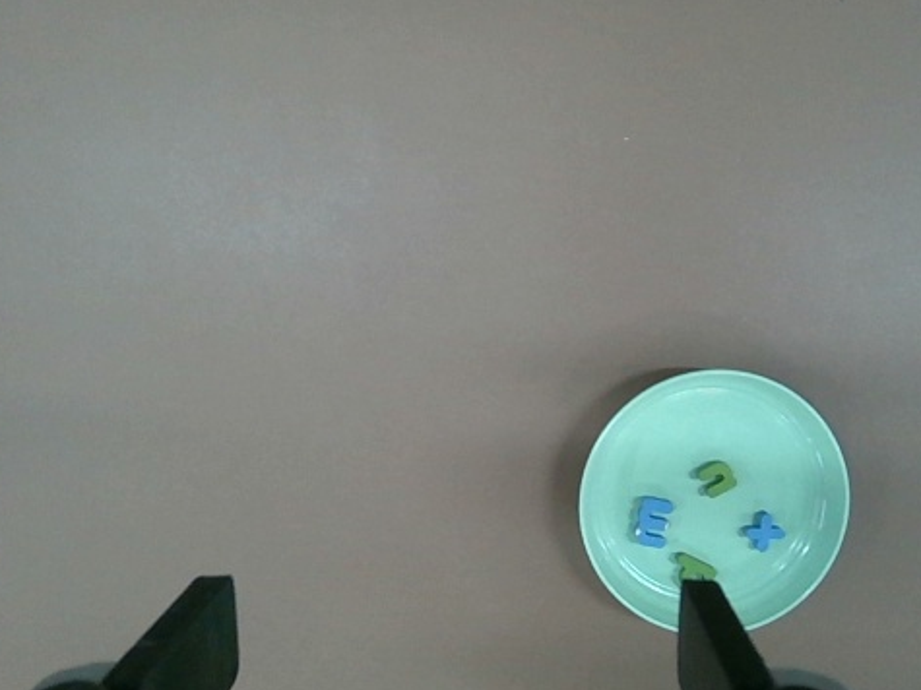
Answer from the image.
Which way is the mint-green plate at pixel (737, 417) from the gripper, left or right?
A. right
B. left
A
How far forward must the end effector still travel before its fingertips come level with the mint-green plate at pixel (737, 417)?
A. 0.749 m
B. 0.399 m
B
